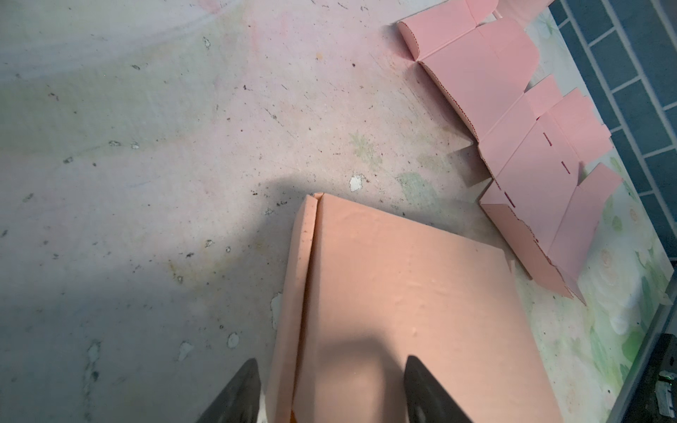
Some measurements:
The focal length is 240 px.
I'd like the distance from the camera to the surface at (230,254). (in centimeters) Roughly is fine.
14
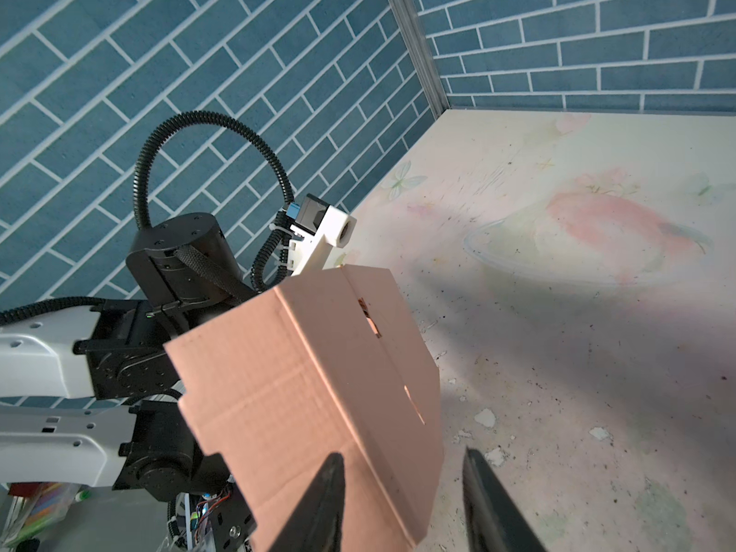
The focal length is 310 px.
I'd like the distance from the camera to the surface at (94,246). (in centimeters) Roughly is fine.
56
